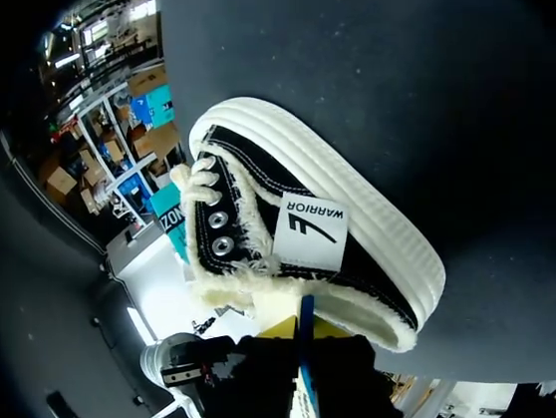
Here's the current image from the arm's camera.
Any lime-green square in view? No
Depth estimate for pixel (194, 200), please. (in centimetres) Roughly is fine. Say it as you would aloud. Twelve centimetres
